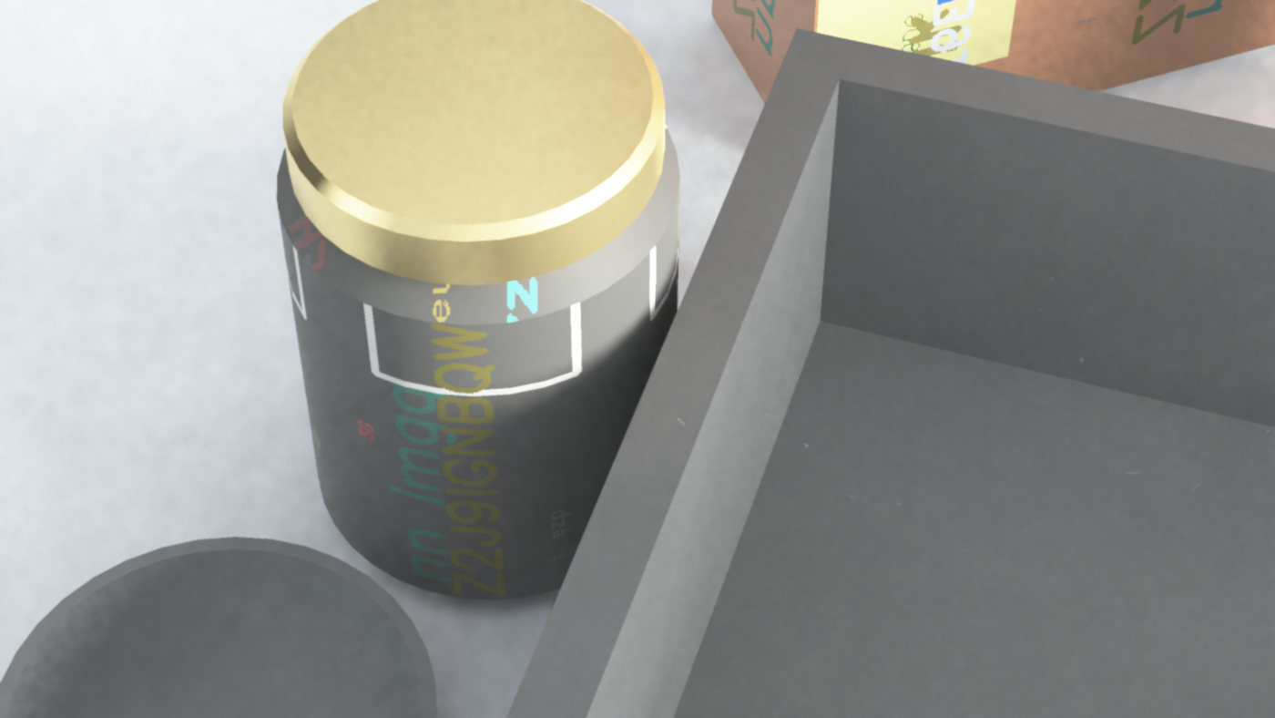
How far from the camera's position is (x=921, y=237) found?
0.533 m

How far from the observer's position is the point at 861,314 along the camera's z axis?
1.823ft

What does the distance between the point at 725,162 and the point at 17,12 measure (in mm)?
184

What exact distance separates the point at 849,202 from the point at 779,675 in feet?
0.335

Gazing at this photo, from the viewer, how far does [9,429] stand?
0.544 m

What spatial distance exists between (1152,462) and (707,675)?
10.9cm

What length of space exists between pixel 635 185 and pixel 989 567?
0.124 metres

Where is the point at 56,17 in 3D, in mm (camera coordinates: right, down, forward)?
(-145, -85, 633)

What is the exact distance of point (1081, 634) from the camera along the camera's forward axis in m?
0.505

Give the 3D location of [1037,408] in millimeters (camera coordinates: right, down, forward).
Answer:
(86, 11, 544)

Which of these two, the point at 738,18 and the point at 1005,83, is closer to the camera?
the point at 1005,83

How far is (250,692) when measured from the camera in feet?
1.623

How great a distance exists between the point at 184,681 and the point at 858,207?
6.66 inches

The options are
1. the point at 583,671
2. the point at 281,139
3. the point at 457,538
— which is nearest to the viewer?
the point at 583,671

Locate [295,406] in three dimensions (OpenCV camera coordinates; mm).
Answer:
(-74, 10, 549)

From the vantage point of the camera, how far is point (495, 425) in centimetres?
46.7

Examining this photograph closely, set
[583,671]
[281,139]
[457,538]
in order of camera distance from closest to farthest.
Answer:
[583,671] → [457,538] → [281,139]

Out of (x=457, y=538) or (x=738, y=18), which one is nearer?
(x=457, y=538)

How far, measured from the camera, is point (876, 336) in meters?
0.558

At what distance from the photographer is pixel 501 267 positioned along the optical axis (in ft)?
1.443

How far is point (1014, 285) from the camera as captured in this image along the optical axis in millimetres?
534

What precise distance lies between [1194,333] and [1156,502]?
0.119 feet
